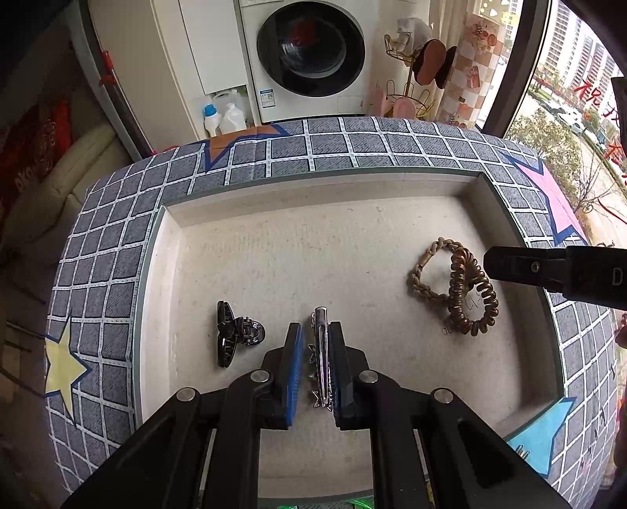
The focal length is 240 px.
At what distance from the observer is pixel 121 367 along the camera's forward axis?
141 mm

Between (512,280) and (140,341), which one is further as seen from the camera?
(140,341)

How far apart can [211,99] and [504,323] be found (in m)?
1.414

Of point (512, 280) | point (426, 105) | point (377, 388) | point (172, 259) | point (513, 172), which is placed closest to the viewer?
point (377, 388)

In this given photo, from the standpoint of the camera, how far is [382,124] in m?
0.251

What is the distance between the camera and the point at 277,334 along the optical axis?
0.150m

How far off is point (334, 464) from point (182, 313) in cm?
14.9

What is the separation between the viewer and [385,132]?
24.4 centimetres

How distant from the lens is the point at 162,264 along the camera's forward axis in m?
0.163

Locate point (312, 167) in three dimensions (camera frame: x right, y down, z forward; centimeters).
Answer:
(-0.3, -9.7, 22.1)

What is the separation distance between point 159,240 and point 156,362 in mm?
93

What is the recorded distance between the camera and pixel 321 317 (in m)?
0.139

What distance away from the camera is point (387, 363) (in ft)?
0.455

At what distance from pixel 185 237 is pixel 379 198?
0.563ft

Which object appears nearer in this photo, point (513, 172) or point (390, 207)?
point (390, 207)

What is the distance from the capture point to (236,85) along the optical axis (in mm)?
912

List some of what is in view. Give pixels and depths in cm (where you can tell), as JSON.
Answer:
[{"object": "washing machine", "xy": [309, 58]}, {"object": "shallow white tray", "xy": [274, 243], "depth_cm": 18.1}, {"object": "coil tie", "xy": [470, 301]}, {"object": "silver toothed hair clip", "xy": [319, 319], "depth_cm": 13.8}, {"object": "slipper rack", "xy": [412, 90], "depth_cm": 97.1}]

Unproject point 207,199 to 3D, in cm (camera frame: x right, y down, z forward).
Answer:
(-8.6, -5.4, 17.3)
